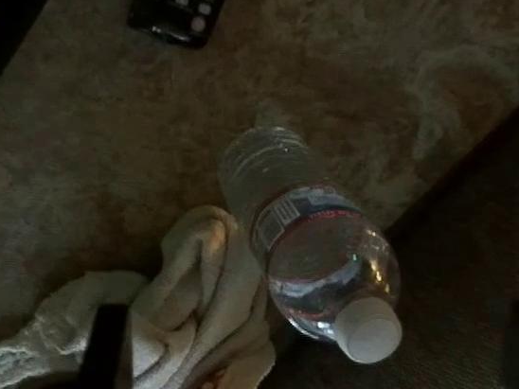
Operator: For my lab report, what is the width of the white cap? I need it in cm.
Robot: around 2.8 cm
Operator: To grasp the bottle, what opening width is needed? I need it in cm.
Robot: around 5.8 cm
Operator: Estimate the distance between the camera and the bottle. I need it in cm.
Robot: around 33.0 cm
